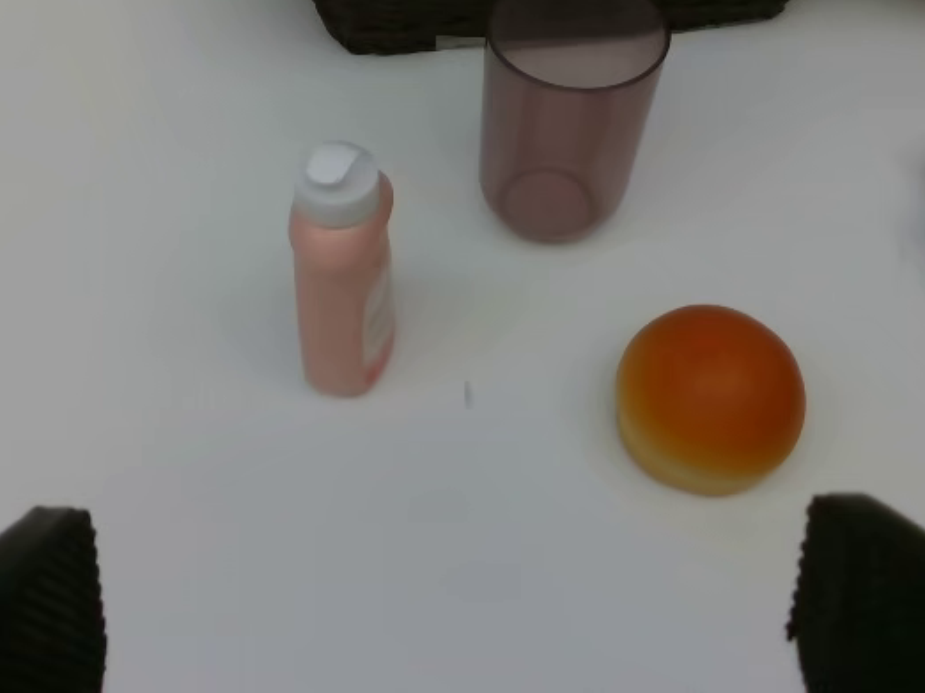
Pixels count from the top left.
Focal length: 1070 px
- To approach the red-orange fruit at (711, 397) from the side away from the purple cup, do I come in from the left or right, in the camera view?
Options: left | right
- right
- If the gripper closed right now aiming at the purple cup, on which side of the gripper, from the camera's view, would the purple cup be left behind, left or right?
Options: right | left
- right
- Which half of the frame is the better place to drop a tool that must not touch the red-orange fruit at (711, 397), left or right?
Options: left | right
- left
